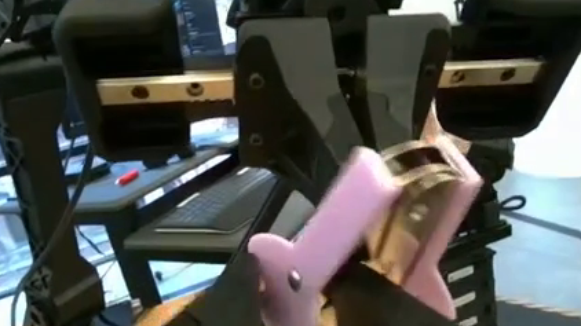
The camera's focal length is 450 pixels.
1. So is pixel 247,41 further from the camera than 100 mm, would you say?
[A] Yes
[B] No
[A] Yes
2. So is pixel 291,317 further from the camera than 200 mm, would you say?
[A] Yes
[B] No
[B] No
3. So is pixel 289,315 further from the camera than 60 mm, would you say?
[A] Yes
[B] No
[A] Yes
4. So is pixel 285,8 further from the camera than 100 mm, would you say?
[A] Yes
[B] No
[A] Yes
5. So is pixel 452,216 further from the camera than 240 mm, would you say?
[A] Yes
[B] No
[B] No
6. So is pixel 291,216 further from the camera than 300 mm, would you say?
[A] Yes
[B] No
[A] Yes
